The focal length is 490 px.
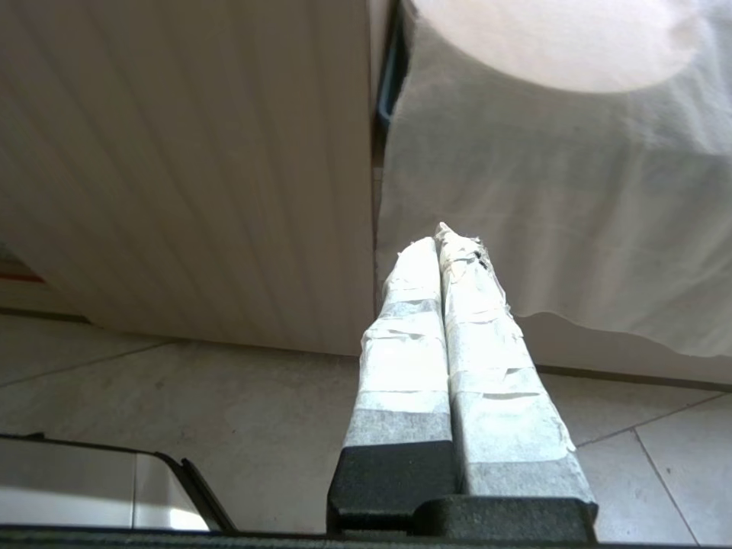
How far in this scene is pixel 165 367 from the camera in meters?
0.739

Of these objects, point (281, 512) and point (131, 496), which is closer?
point (131, 496)

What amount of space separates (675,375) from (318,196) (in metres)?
0.555

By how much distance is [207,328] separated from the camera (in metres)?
0.676

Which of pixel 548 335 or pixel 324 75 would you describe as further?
pixel 548 335

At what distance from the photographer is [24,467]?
0.417 meters

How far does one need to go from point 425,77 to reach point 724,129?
22.2 centimetres

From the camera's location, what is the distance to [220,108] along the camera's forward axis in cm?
33.6

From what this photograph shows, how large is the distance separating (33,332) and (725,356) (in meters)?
0.975

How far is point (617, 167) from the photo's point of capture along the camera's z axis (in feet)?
1.127

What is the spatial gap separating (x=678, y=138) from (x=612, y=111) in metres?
0.054

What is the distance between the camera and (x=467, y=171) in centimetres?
37.0

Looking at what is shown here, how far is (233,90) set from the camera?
321 millimetres

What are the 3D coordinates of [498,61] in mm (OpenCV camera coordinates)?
(90, -145, 327)

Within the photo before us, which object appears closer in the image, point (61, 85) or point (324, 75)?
point (324, 75)

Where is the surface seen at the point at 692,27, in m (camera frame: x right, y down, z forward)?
(0.253, -0.192, 0.358)

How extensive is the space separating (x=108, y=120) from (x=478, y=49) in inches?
10.61

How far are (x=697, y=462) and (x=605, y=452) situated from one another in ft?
0.416

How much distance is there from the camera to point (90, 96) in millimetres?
345

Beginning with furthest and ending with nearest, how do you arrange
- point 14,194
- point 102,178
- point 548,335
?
point 548,335
point 14,194
point 102,178

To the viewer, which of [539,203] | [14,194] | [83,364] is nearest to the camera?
[539,203]

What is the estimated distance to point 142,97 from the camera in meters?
0.339

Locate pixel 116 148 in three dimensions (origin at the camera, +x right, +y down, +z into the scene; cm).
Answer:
(-19.4, -9.8, 38.9)
